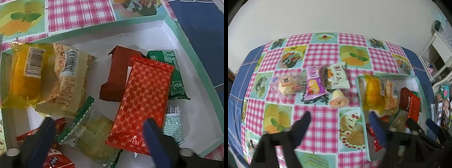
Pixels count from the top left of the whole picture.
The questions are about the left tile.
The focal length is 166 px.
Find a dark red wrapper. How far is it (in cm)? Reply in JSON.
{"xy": [117, 71], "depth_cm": 22.0}
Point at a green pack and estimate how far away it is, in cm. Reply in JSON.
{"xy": [173, 69], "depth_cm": 22.0}
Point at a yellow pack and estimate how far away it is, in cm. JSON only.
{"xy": [26, 79], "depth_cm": 19.2}
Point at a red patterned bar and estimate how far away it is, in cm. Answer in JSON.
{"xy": [141, 101], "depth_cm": 18.8}
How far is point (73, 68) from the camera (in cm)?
20.1
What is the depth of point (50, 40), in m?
0.24
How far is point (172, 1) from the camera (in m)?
0.33
